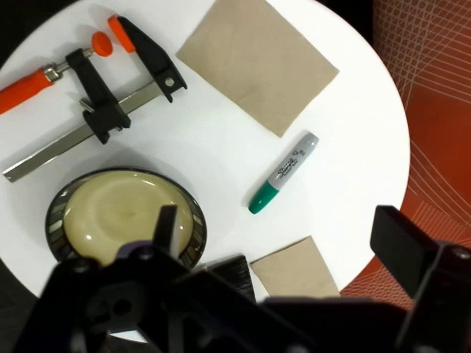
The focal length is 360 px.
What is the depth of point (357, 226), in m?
0.55
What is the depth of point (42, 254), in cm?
53.6
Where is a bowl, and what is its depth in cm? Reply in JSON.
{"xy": [119, 205], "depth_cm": 48.8}
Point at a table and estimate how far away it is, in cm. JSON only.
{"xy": [194, 141], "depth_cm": 46.2}
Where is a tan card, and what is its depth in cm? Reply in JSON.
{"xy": [257, 64], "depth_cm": 42.0}
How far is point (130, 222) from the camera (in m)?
0.50
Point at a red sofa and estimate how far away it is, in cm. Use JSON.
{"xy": [454, 137], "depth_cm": 77.7}
